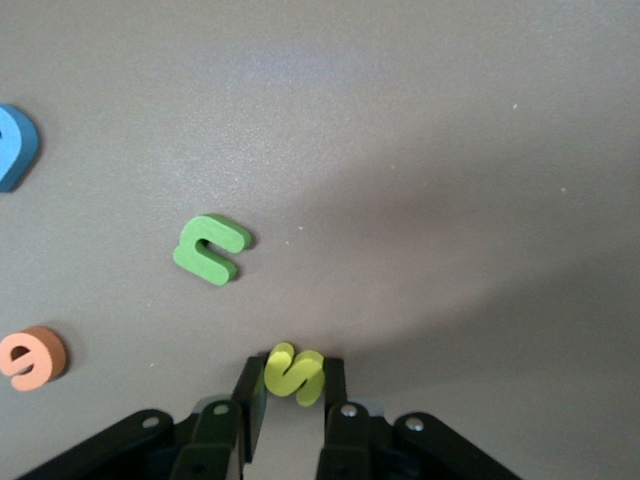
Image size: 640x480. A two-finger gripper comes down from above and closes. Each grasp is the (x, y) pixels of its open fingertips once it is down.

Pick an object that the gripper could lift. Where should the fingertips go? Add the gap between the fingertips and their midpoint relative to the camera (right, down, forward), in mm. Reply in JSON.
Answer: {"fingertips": [[164, 217], [266, 274]], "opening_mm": 47, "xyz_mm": [-42, 2, 153]}

